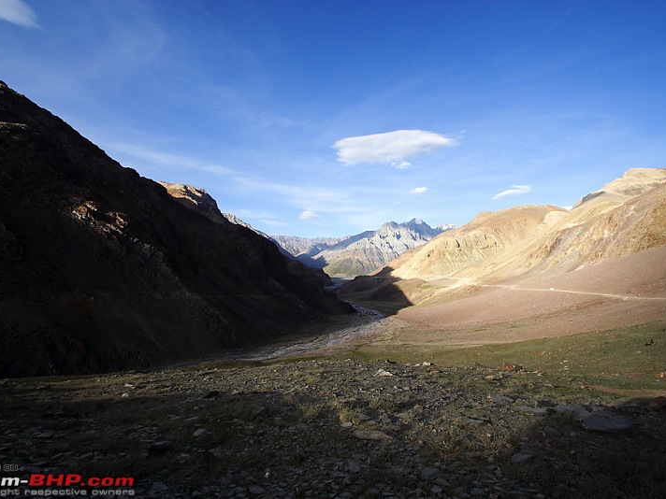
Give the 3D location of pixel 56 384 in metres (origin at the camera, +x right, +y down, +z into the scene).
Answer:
(-17.44, 8.53, 22.37)

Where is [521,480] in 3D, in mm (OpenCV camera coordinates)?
(4122, 5074, 7778)

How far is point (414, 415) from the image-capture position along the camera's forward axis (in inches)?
497

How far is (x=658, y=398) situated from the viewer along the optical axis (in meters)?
12.6

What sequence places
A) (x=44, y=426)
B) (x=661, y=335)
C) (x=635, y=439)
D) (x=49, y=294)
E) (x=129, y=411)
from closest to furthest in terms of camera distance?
1. (x=635, y=439)
2. (x=44, y=426)
3. (x=129, y=411)
4. (x=661, y=335)
5. (x=49, y=294)

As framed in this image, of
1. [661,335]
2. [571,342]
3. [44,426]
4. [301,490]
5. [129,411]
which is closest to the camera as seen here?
[301,490]

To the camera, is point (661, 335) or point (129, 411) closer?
point (129, 411)

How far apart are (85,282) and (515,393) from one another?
152ft

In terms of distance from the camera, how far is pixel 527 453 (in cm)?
917

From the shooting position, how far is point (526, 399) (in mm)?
14550

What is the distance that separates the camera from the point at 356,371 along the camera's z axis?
76.0ft

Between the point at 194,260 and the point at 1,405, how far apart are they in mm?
53214

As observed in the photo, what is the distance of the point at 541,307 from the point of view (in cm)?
5161

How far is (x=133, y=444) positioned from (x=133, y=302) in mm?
39857

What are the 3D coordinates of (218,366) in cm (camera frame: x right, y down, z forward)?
(-1120, 1146, 3461)

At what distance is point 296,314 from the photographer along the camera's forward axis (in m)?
76.0

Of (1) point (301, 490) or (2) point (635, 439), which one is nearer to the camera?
(1) point (301, 490)

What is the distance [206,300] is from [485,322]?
43231 millimetres

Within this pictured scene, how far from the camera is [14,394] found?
17.7m

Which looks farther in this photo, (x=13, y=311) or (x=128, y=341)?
(x=128, y=341)

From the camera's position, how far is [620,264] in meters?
54.2

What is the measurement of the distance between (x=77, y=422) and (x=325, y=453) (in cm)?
926

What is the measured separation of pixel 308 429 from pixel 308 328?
6157cm
